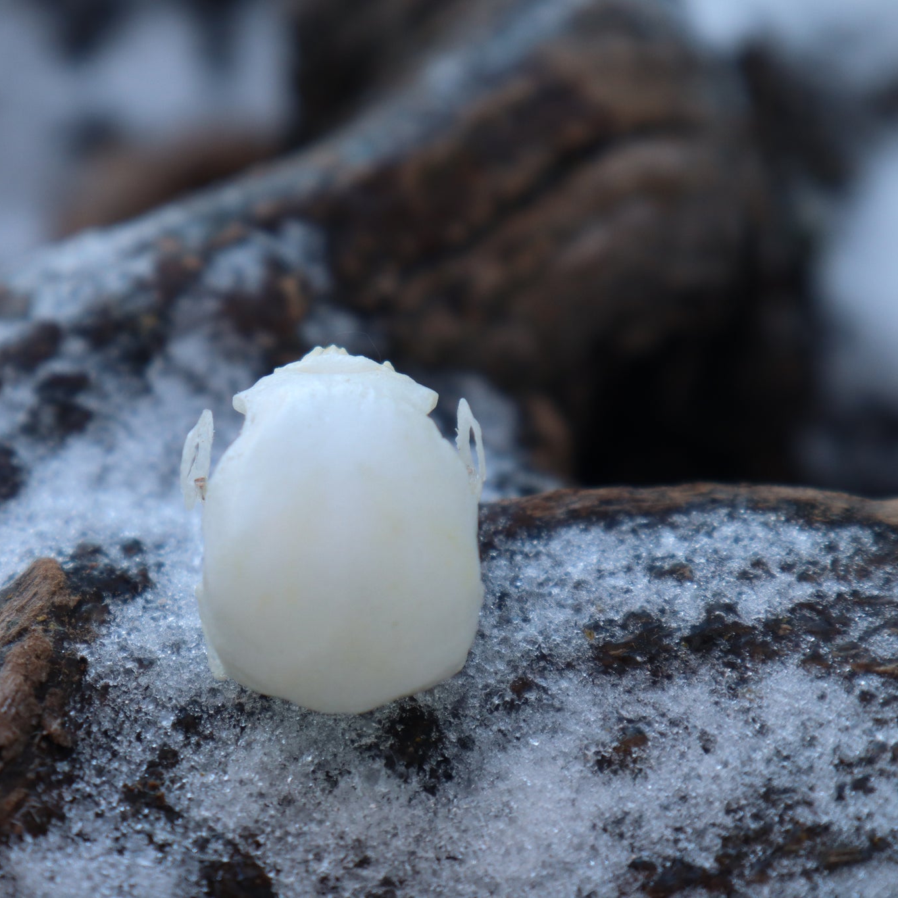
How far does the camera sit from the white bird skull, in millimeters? 65
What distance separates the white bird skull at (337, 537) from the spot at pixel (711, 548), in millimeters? 30
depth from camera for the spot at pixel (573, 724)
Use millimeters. 71
